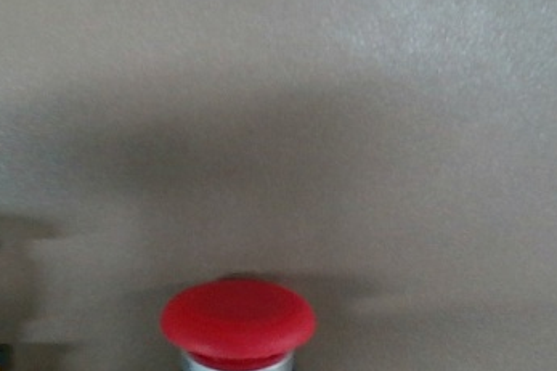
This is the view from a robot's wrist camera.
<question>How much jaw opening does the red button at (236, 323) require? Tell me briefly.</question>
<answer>The red button at (236, 323) measures 3.9 centimeters across.</answer>
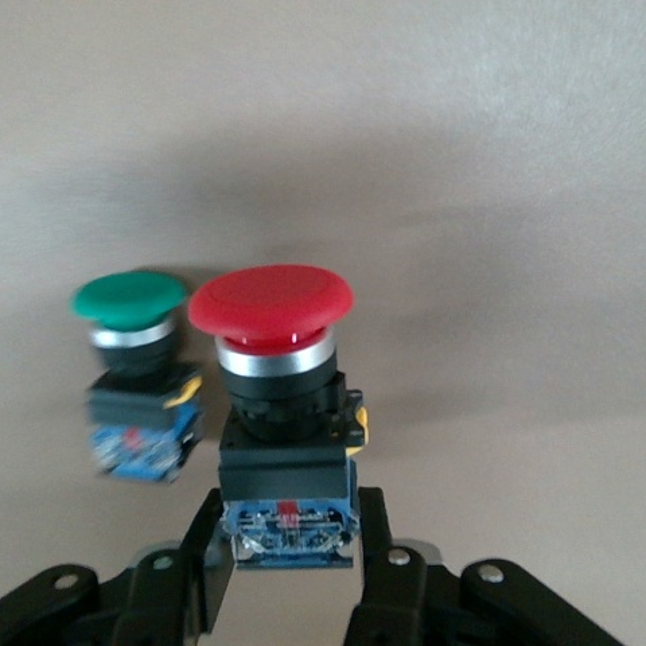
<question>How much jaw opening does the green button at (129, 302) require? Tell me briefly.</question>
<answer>The green button at (129, 302) measures 3.8 centimeters across.</answer>
